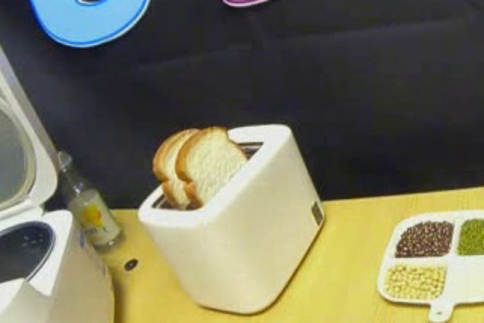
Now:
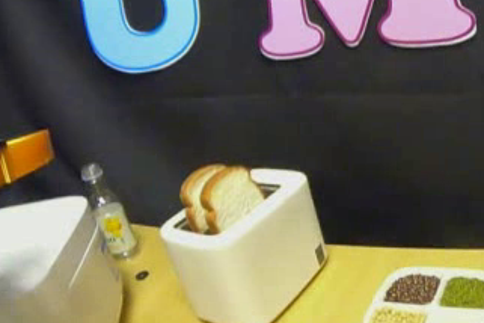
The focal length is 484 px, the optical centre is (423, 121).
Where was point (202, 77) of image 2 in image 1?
[163, 39]
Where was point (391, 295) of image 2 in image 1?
[402, 249]
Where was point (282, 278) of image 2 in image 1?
[280, 246]
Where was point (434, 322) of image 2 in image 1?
[456, 274]
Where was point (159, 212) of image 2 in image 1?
[134, 192]
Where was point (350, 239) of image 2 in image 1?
[348, 191]
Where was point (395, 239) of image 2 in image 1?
[397, 185]
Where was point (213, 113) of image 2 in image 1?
[179, 76]
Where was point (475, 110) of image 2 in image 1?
[463, 38]
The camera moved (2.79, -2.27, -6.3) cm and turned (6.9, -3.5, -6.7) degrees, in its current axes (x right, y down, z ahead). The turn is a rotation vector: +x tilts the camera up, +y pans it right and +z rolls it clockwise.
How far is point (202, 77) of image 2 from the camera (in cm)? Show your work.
Same point in image 1: (163, 39)
Lens distortion: too large to triangulate
Depth ~ 79.1 cm
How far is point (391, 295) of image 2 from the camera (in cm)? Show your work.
Same point in image 1: (402, 249)
Lens distortion: too large to triangulate
Depth ~ 57.4 cm
